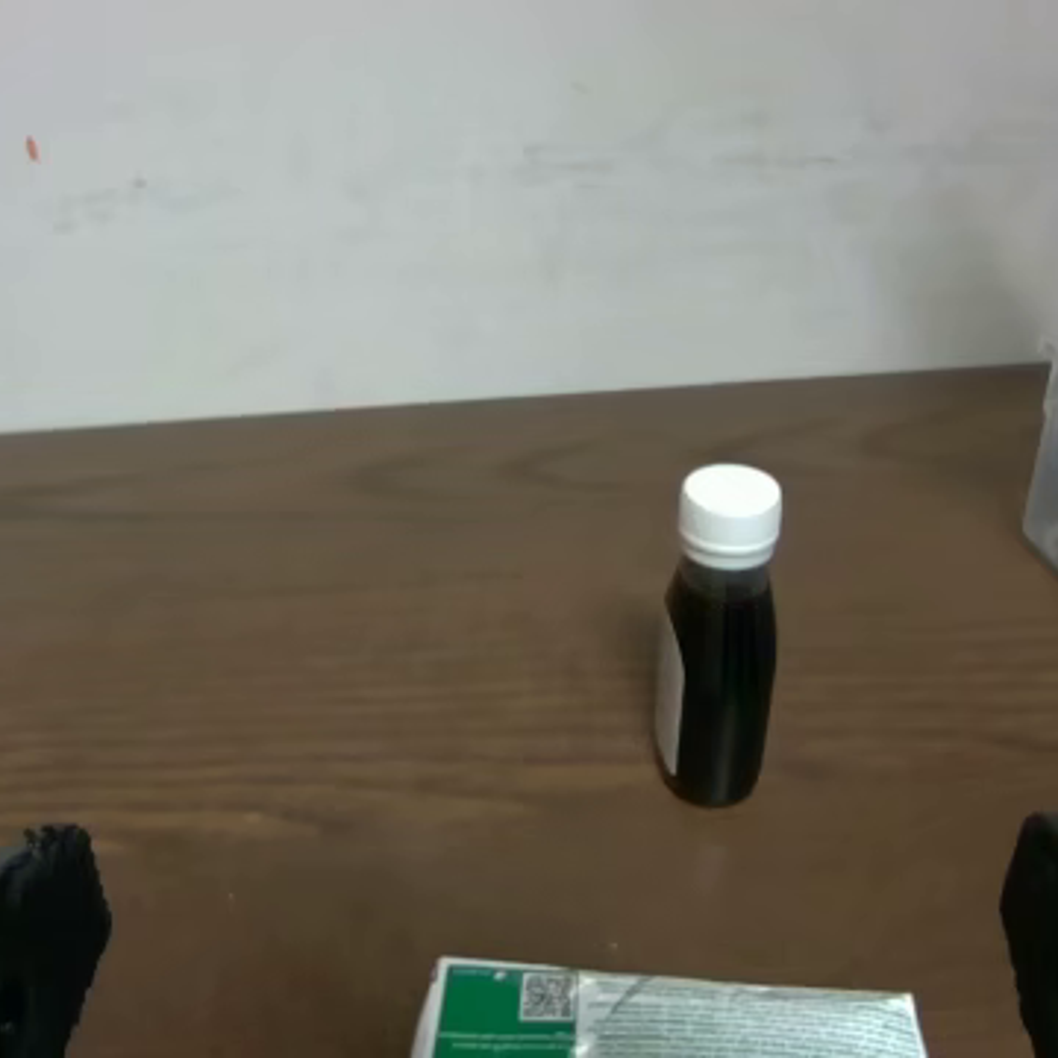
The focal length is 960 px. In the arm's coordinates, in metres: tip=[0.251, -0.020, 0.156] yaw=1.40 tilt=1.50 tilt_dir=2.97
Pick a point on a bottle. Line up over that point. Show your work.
Bottle: at (721, 621)
Where the gripper would land: below the image
Gap right in the image ≈ 0.058 m
Gap up in the image ≈ 0.170 m
Image right, in the arm's axes = (cos(yaw), sin(yaw)) = (cos(1.40), sin(1.40)) = (0.170, 0.985)
Image up, in the arm's axes = (-sin(yaw), cos(yaw)) = (-0.985, 0.170)
Move = gap right * image right + gap up * image up = 0.058 * (0.170, 0.985) + 0.170 * (-0.985, 0.170) = (-0.158, 0.086) m
New position = tip + move = (0.251, -0.020) + (-0.158, 0.086) = (0.093, 0.066) m
Distance to move = sqrt((-0.158)^2 + 0.086^2) = 0.180 m
Lined up before the move (within 0.02 m)? 0.180 >= 0.02, so no
